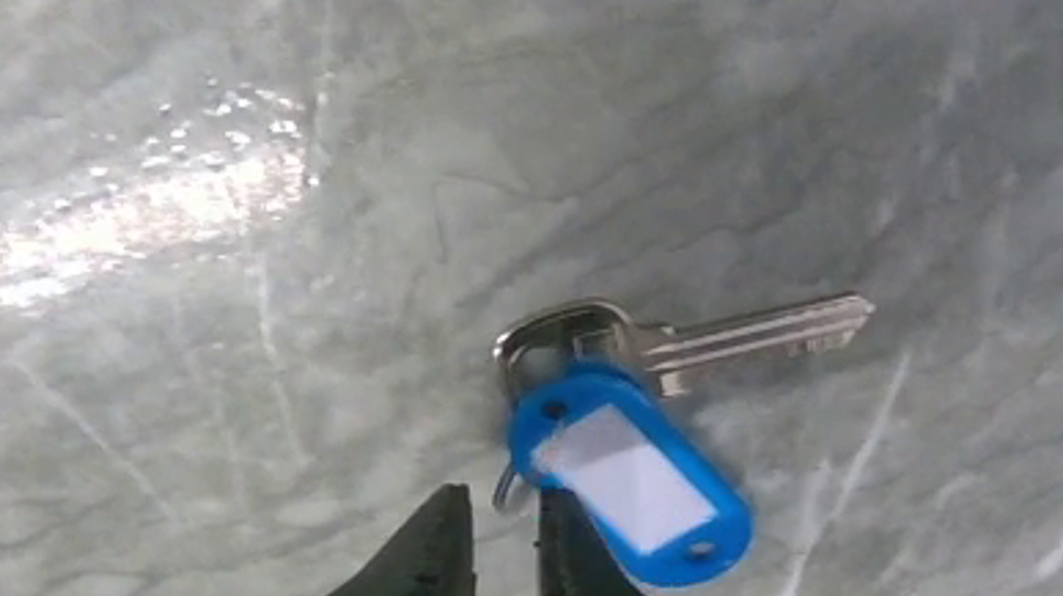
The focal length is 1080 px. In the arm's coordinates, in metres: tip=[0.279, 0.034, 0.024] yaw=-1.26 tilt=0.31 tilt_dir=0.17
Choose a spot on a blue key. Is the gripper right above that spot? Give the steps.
Blue key: at (589, 432)
Spot straight below the gripper: (500, 446)
Error right in the image ≈ 0.014 m
Error up in the image ≈ 0.006 m
Image right, in the arm's axes = (cos(yaw), sin(yaw)) = (cos(-1.26), sin(-1.26)) = (0.306, -0.952)
Image up, in the arm's axes = (-sin(yaw), cos(yaw)) = (0.952, 0.306)
Move = error right · image right + error up · image up = 0.014 · (0.306, -0.952) + 0.006 · (0.952, 0.306) = (0.010, -0.011) m
Goal = tip + move = (0.279, 0.034) + (0.010, -0.011) = (0.289, 0.023) m
Distance to move = √(0.010² + (-0.011)²) = 0.015 m
Lined up (within 0.02 m)? 0.015 < 0.02, so yes
